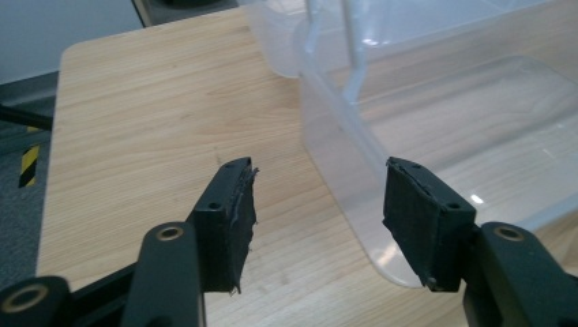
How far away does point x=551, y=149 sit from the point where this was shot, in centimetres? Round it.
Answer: 26 centimetres.
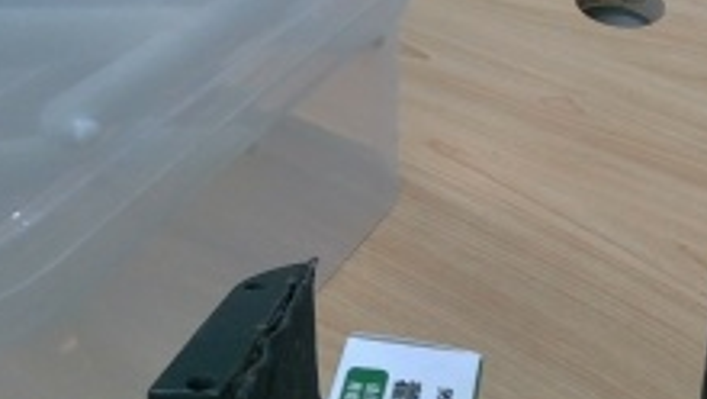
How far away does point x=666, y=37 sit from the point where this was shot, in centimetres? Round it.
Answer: 36 centimetres.
